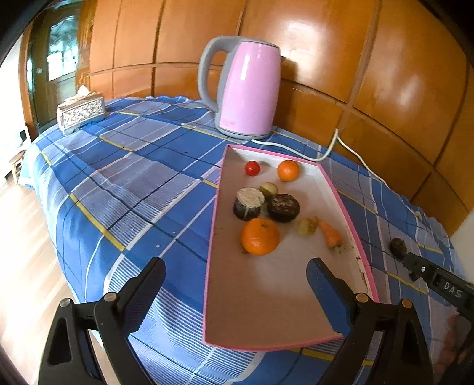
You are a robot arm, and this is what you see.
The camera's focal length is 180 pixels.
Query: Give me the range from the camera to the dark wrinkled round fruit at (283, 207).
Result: 227 millimetres
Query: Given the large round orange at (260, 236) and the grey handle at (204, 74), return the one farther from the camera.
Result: the grey handle
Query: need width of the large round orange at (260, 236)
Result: 41 millimetres
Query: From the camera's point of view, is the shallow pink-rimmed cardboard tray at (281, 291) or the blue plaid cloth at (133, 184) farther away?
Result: the blue plaid cloth
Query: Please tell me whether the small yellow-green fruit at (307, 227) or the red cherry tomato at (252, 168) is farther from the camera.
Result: the red cherry tomato
